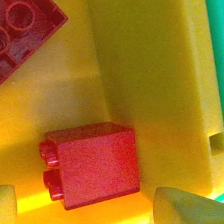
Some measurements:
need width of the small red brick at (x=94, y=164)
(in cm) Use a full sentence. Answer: A grasp on the small red brick at (x=94, y=164) requires a jaw opening of about 4.6 cm.
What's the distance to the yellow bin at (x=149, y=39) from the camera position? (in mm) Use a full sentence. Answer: Relative to the camera, the yellow bin at (x=149, y=39) sits at a depth of 104 mm.
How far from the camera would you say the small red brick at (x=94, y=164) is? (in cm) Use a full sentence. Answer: The range from the camera to the small red brick at (x=94, y=164) is 12.3 cm.
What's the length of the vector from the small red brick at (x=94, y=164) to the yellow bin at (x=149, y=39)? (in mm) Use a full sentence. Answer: Between the small red brick at (x=94, y=164) and the yellow bin at (x=149, y=39), the distance is 60 mm.
